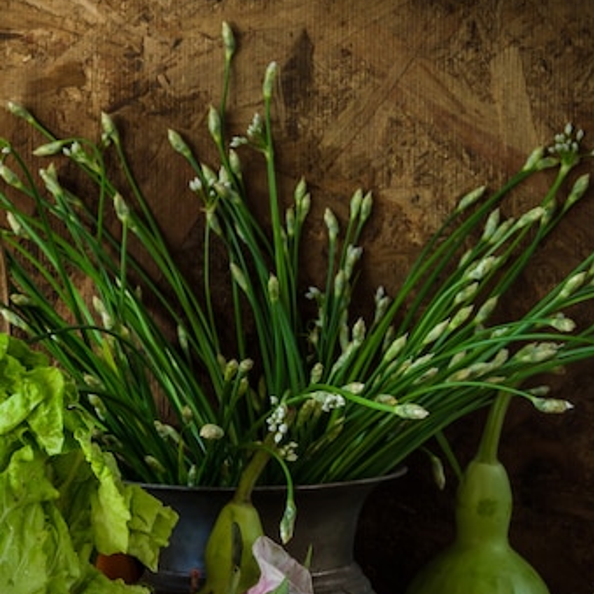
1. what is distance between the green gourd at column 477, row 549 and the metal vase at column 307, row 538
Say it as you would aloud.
eleven centimetres
